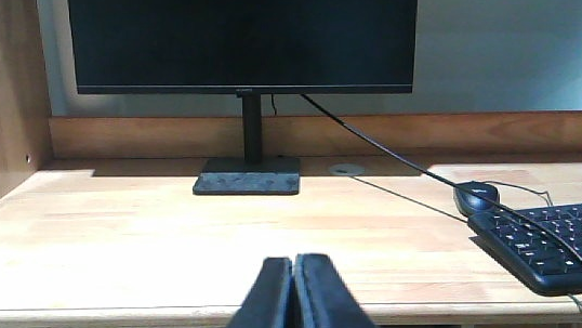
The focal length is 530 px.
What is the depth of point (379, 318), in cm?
55.8
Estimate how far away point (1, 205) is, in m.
0.815
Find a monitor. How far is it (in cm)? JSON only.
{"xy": [238, 4], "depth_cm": 83.9}
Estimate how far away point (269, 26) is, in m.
0.850
